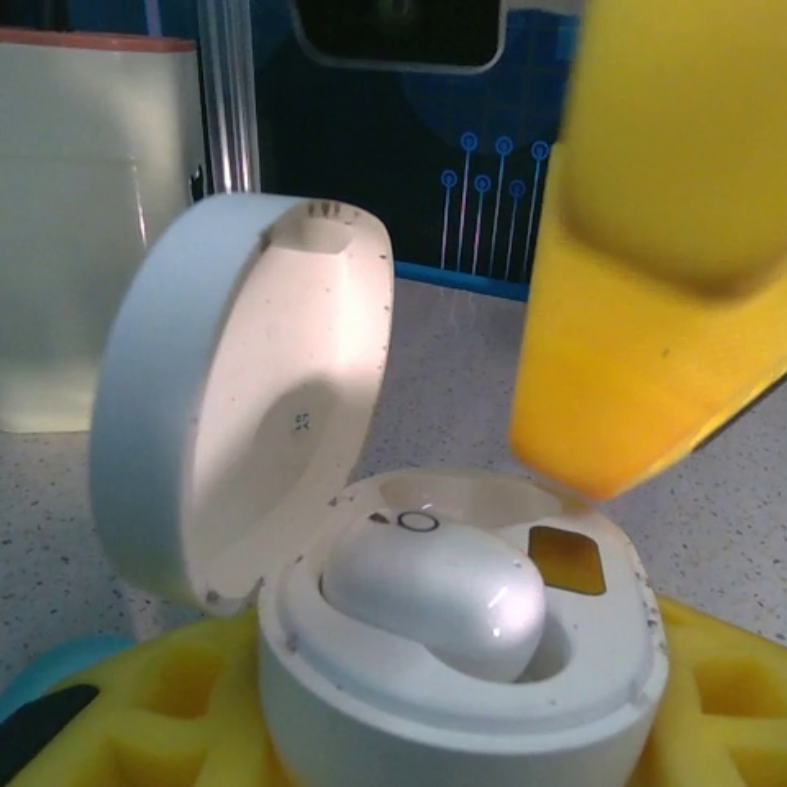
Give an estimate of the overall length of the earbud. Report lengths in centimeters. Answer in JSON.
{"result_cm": 2.0}
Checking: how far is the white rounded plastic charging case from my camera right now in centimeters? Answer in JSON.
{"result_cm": 6.6}
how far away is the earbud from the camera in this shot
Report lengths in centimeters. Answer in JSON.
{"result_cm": 5.3}
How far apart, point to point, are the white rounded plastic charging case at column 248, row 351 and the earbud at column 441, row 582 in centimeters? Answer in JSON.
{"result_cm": 3.1}
